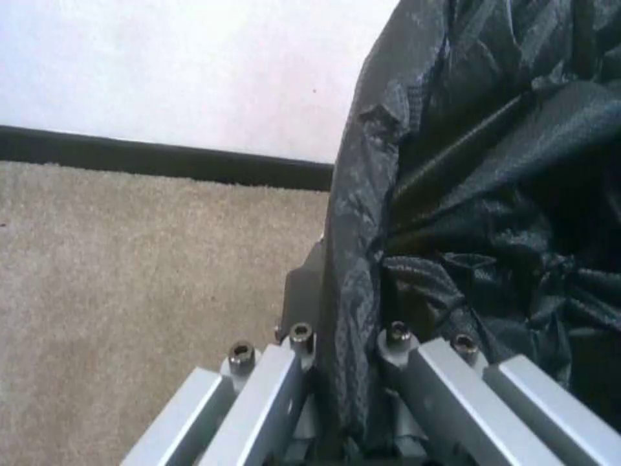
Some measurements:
Relative to the camera, is the spot at pixel [81, 348] farther off than the spot at pixel [47, 217]? Format: JSON
=> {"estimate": false}
Where along the depth axis is the spot at pixel [294, 261], counting from the camera? Use cm. Format: JSON
=> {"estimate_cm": 56.6}
Let me know the depth of the spot at pixel [312, 96]. Use cm. Format: JSON
=> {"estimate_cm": 52.3}
For this image, determine the depth of the spot at pixel [99, 168]. Use cm. Format: JSON
=> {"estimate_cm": 56.5}
Taking depth into account, what's the distance between the spot at pixel [99, 168] and the spot at pixel [294, 261]? Use cm. Format: JSON
=> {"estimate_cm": 37.6}
If you stretched a string from the spot at pixel [322, 130] straight to the spot at pixel [81, 348], how long would it be? Use cm. Format: JSON
=> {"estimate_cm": 44.8}
